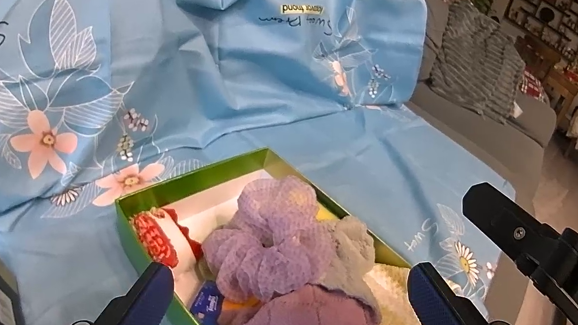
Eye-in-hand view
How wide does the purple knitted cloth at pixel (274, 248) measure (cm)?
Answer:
around 10.2 centimeters
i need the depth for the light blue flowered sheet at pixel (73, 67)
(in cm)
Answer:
around 26.0 centimeters
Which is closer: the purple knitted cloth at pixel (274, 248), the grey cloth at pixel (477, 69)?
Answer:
the purple knitted cloth
